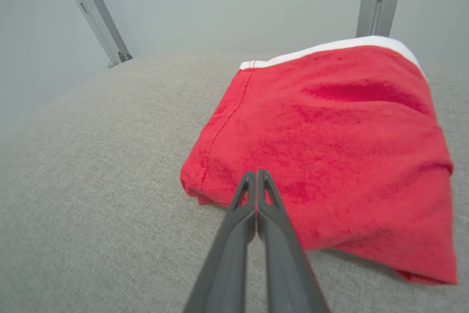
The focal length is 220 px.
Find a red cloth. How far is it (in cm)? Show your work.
Position in the image: (324, 117)
Endpoints: (216, 109), (449, 180)
Span in the image = sqrt((449 - 216)^2 + (180 - 109)^2) = 244 px
Physical span ≈ 16.1 cm
Depth = focal length * physical span / span in the image = 220 * 16.1 / 244 = 14.5 cm
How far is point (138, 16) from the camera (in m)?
0.842
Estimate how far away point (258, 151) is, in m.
0.140
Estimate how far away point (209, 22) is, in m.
0.716
